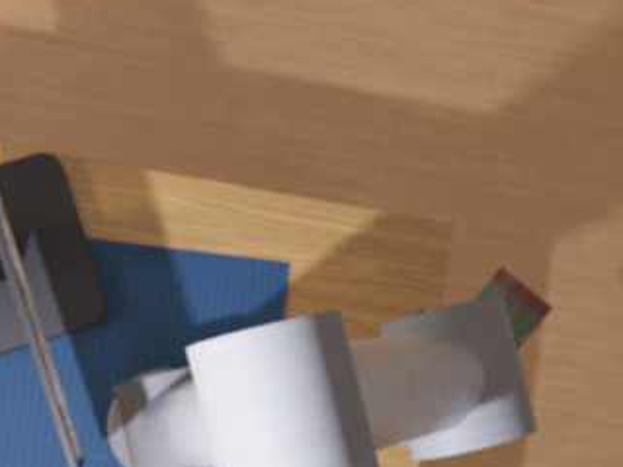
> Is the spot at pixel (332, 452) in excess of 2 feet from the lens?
Yep
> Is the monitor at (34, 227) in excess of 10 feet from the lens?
Nope
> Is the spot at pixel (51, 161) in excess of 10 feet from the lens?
Nope
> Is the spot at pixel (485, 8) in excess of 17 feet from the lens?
Nope
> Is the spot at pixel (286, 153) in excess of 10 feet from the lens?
Nope
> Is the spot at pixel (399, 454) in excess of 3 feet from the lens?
Yep
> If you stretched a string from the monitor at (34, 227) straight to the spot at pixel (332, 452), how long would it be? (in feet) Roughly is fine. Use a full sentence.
distance from the monitor at (34, 227) to the spot at pixel (332, 452) is roughly 3 feet
